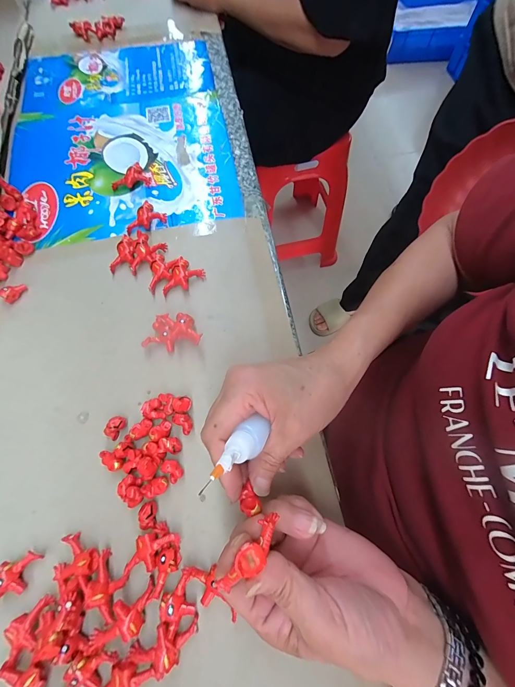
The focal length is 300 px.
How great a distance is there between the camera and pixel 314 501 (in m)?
0.263

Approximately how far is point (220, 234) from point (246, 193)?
8.1cm

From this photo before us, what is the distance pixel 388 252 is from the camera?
0.821m

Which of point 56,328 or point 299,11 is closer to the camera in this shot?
point 56,328

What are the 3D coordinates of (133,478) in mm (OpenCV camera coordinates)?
(-105, 114, 251)

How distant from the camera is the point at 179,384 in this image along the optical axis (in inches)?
11.54

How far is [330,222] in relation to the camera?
1.042 m

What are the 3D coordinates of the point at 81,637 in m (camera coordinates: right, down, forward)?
(-0.129, 0.214, 0.217)

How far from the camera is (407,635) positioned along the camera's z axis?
0.177 meters

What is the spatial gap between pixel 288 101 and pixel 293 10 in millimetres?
237

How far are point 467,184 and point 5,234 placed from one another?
0.663 meters

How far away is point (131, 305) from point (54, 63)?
478 mm

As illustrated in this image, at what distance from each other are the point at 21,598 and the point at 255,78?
936 millimetres

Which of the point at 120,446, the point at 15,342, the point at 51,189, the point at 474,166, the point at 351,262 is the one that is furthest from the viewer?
the point at 351,262

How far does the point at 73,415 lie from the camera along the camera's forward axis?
281mm

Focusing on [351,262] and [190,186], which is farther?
[351,262]

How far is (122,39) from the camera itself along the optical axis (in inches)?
20.31

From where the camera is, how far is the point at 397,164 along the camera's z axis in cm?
138.5

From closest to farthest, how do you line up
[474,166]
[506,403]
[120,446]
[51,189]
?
[506,403], [120,446], [51,189], [474,166]

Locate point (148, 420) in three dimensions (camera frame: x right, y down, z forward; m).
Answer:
(-0.099, 0.070, 0.270)

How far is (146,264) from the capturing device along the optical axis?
34.0 centimetres

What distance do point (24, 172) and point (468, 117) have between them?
0.699m

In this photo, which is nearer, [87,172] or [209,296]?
[209,296]
